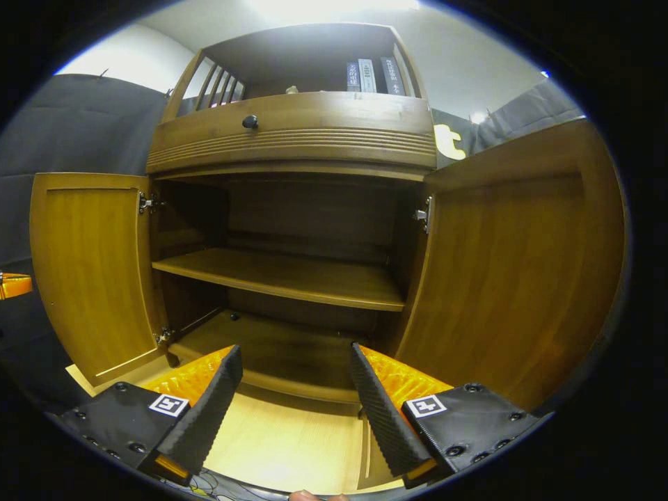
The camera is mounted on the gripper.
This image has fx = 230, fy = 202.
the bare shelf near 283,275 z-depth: 44.4 centimetres
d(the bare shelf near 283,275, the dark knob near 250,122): 33.3 centimetres
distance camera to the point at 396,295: 38.2 centimetres
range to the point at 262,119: 29.2 centimetres
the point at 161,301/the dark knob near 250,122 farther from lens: the point at 161,301
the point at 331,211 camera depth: 67.1 centimetres
